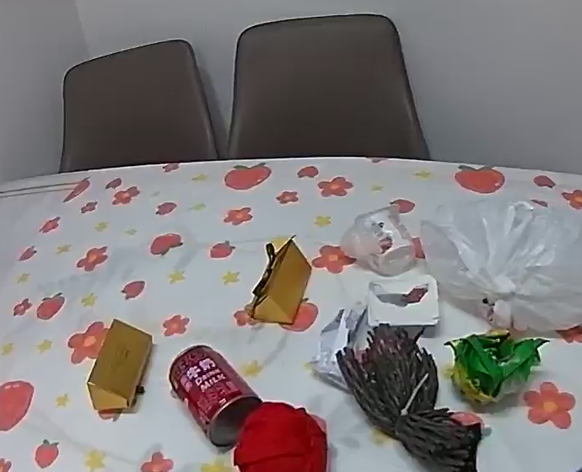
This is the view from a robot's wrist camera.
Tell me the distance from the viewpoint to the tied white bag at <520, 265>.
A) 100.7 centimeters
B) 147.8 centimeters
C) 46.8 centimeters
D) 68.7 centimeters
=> C) 46.8 centimeters
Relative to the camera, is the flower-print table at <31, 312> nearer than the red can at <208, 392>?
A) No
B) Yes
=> A) No
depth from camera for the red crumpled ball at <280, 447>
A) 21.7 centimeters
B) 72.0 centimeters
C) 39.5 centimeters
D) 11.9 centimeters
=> C) 39.5 centimeters
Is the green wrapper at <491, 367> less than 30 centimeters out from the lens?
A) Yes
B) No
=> B) No
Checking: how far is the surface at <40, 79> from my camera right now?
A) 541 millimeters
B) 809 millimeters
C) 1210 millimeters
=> C) 1210 millimeters
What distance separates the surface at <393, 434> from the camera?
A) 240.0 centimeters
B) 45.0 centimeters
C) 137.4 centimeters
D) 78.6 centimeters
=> B) 45.0 centimeters
